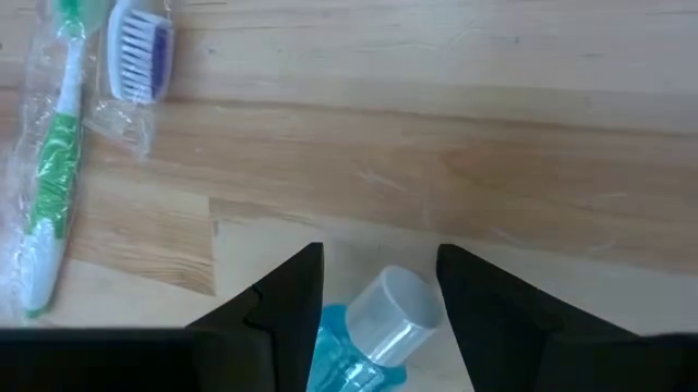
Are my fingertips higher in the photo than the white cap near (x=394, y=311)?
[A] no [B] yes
[B] yes

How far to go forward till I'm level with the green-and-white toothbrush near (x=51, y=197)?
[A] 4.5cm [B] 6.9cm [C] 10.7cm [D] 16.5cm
[A] 4.5cm

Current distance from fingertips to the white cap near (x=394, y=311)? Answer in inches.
0.7in

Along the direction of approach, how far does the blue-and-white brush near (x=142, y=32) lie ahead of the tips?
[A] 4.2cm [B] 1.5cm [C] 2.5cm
[C] 2.5cm

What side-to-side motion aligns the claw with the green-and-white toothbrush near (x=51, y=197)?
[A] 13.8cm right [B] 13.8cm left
[B] 13.8cm left

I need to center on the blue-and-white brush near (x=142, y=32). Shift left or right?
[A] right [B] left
[B] left

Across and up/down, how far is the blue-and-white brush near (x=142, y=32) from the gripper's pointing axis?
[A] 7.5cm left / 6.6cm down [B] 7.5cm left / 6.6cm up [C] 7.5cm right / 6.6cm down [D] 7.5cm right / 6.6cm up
[B] 7.5cm left / 6.6cm up

